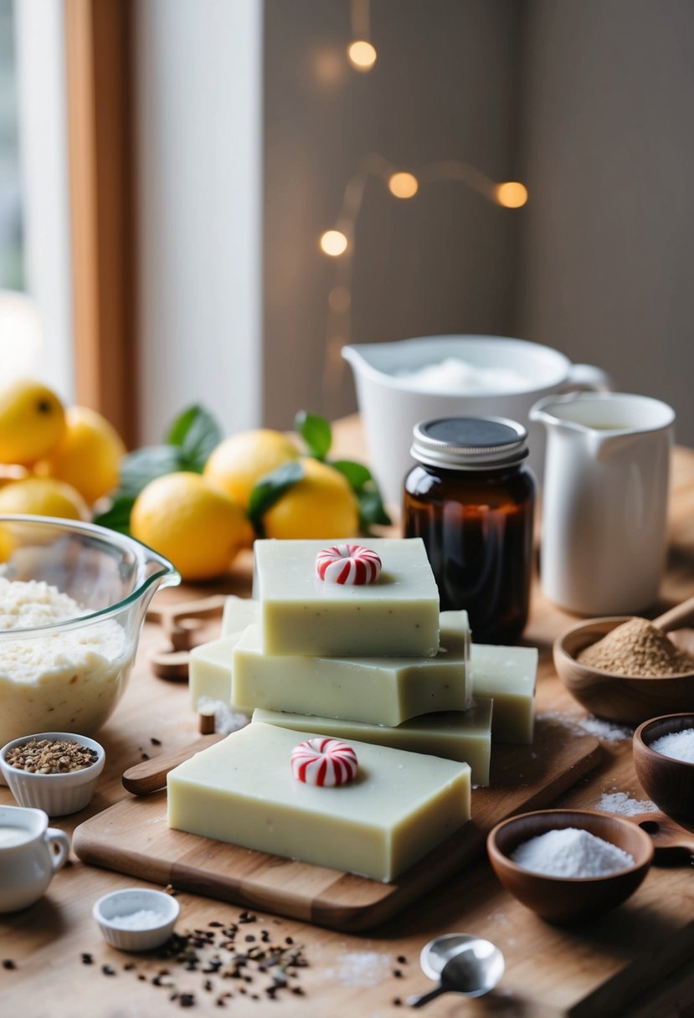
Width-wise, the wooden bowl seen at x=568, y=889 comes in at 74 mm.
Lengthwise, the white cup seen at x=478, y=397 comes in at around 173 mm.
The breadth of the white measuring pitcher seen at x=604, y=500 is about 79 mm.
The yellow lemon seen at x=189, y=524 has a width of 74 mm.
